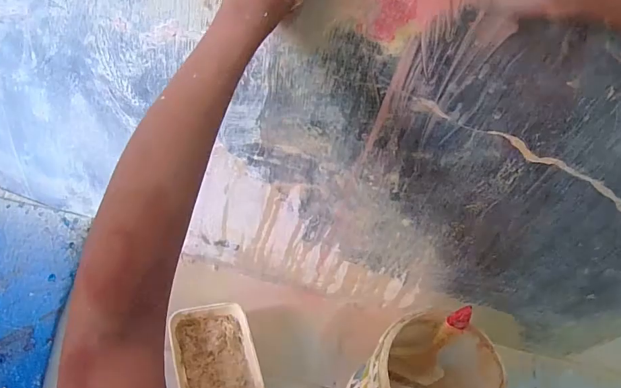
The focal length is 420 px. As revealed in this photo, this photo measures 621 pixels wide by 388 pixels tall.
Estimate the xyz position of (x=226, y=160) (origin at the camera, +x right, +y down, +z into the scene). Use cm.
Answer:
(-10.6, -4.3, 51.1)

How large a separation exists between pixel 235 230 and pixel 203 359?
19.5 cm

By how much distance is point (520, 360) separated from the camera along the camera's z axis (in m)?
0.660

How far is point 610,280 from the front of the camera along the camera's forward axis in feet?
1.620

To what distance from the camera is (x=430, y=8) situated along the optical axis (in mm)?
322

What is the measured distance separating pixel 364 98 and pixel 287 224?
23.1cm

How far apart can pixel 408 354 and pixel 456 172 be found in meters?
0.289

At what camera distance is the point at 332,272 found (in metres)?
0.633

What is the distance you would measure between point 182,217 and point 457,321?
386mm

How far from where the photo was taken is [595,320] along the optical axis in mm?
574

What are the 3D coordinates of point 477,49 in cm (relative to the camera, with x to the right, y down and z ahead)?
(14.0, -13.5, 33.5)

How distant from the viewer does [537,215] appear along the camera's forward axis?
17.69 inches

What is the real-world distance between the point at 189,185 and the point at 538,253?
0.457 meters

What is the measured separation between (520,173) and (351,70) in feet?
0.701

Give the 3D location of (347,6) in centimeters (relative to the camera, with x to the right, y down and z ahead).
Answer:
(2.4, -16.6, 33.9)

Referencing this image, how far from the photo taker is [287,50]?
38.6 centimetres

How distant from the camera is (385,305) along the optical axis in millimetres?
660

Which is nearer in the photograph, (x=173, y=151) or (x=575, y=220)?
(x=173, y=151)

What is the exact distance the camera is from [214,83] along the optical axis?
25.9 cm
